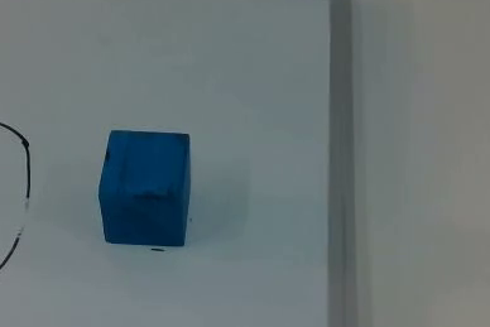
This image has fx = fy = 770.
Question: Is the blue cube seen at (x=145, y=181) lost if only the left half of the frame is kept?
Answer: no

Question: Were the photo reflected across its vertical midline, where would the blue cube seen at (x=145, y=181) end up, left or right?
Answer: right

